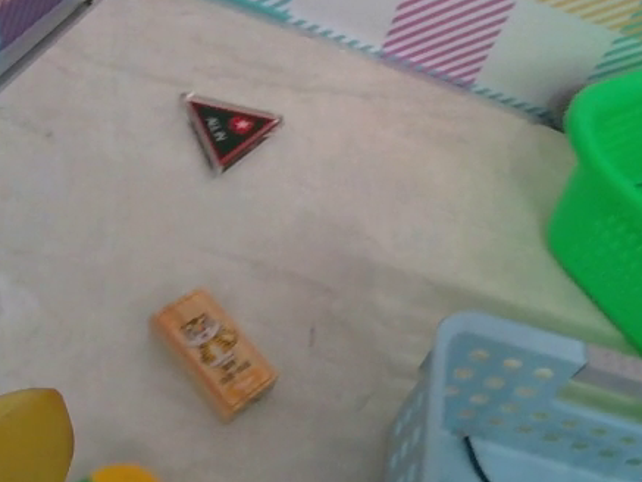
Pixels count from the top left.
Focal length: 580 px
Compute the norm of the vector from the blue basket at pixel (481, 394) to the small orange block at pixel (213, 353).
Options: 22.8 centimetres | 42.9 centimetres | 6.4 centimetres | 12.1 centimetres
12.1 centimetres
